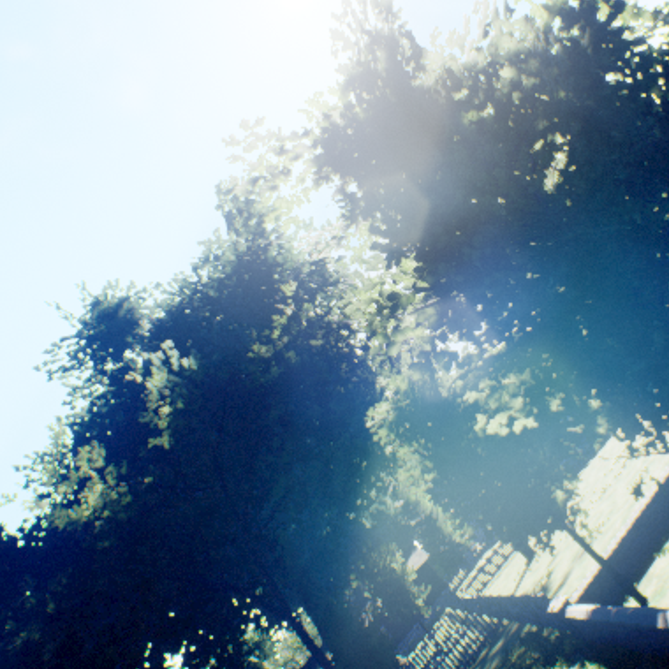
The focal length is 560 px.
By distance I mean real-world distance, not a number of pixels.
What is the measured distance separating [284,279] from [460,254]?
127ft

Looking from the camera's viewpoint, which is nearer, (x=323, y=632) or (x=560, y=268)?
(x=560, y=268)

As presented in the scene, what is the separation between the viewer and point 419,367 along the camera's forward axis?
218 inches

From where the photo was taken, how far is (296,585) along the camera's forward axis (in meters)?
43.7

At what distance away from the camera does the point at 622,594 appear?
45.9 feet

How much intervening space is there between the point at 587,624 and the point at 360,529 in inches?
2575

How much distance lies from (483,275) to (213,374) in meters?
26.0

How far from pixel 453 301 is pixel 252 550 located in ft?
82.4

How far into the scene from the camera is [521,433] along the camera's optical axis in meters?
12.8

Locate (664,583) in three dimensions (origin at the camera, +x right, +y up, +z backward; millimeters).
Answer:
(7215, -5371, -12045)

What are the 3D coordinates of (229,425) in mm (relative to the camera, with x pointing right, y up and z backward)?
(-4851, -4179, -29058)

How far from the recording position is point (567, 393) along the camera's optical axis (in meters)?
5.98

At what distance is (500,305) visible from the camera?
18.8 ft

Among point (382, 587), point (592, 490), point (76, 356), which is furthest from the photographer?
point (76, 356)

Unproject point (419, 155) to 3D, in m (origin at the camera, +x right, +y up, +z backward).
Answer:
(0.91, 1.91, -5.71)

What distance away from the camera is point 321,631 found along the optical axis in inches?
1688

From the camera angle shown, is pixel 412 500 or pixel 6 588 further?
pixel 412 500

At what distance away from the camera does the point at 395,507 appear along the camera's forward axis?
74.6m

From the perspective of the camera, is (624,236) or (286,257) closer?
(624,236)

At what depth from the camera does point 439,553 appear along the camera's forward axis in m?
70.2

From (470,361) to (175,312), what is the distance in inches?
1540

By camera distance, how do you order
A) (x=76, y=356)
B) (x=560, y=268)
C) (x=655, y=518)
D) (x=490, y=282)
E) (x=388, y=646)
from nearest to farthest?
1. (x=560, y=268)
2. (x=490, y=282)
3. (x=655, y=518)
4. (x=388, y=646)
5. (x=76, y=356)

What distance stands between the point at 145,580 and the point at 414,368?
25.4 meters
